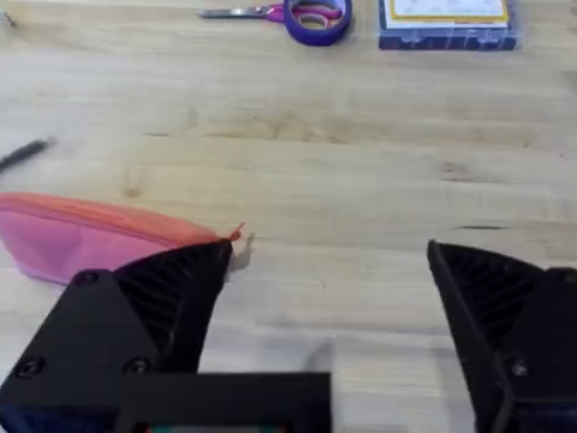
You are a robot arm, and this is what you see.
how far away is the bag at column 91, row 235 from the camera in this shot 419 mm from the camera.
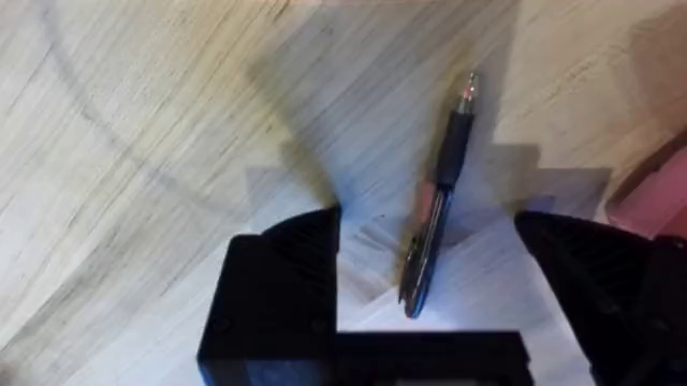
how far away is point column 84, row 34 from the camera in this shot 160 mm from the camera.
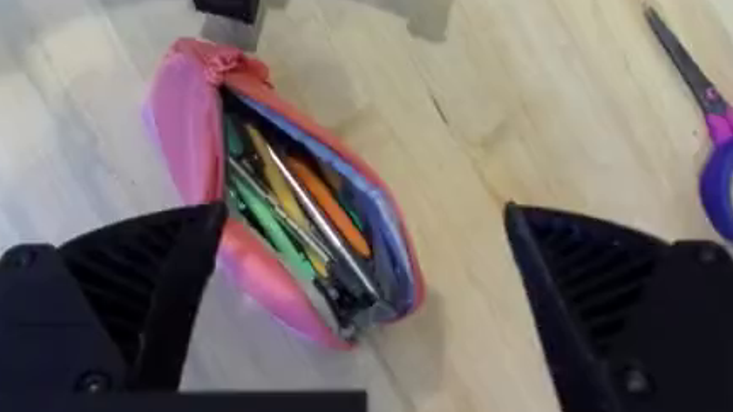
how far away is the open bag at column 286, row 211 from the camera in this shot 406 mm from the camera.
